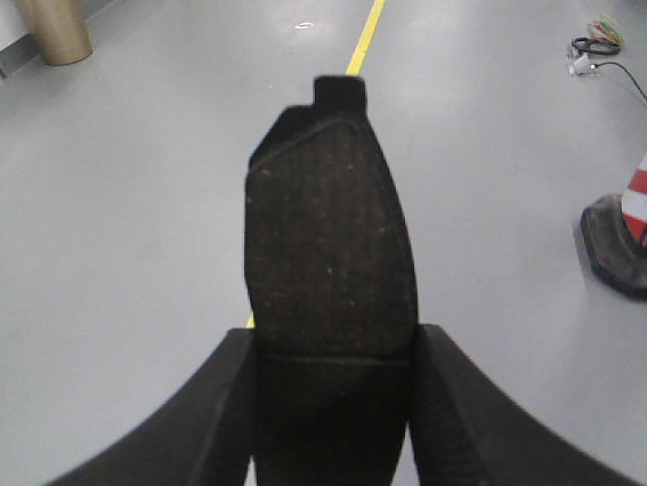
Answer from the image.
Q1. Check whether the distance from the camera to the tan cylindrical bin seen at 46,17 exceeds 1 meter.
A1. Yes.

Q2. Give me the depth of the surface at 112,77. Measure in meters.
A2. Around 2.703 meters.

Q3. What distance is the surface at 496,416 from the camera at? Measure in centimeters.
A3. Around 9.0 centimeters.

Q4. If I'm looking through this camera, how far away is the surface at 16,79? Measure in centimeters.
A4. Around 278.3 centimeters.

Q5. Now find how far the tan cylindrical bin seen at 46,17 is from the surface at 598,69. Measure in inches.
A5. Around 99.3 inches.

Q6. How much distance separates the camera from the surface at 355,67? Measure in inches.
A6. Around 99.5 inches.

